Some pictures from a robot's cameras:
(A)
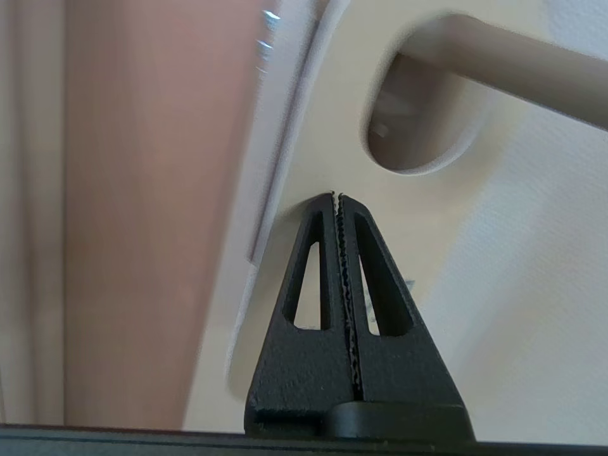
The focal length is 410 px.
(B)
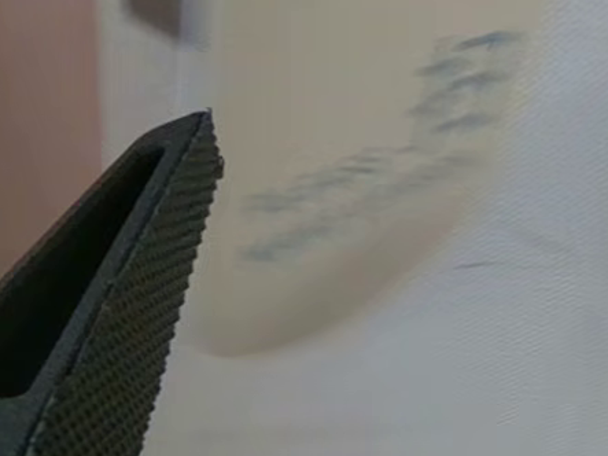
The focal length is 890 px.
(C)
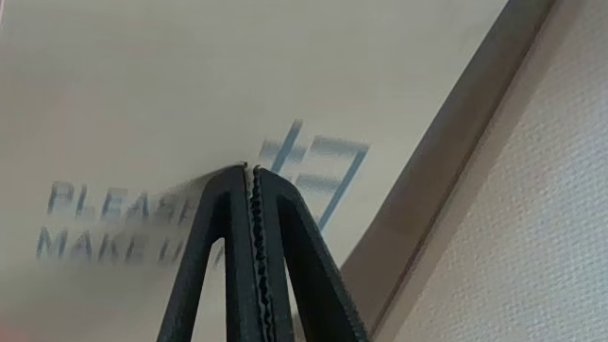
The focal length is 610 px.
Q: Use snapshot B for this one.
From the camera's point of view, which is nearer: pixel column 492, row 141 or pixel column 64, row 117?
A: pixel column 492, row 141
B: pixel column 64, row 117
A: A: pixel column 492, row 141
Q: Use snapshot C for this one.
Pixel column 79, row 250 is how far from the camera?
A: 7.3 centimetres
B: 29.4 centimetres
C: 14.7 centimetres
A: C: 14.7 centimetres
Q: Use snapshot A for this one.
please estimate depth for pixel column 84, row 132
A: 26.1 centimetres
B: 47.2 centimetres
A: B: 47.2 centimetres
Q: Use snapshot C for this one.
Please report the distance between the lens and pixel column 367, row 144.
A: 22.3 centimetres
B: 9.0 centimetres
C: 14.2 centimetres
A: C: 14.2 centimetres
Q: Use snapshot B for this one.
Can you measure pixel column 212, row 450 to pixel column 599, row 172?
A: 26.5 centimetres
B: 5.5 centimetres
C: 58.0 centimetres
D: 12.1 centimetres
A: A: 26.5 centimetres
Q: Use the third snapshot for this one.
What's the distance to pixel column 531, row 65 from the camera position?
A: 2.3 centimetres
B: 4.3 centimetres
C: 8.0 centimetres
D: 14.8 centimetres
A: D: 14.8 centimetres
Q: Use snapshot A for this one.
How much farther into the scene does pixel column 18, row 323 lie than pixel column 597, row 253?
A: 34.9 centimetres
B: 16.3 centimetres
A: A: 34.9 centimetres
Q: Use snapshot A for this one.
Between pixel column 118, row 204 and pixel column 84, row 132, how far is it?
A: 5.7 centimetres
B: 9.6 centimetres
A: B: 9.6 centimetres
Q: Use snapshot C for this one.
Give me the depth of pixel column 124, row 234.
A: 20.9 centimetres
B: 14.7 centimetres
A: B: 14.7 centimetres
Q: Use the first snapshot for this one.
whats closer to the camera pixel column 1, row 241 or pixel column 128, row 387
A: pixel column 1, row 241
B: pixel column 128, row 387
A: A: pixel column 1, row 241
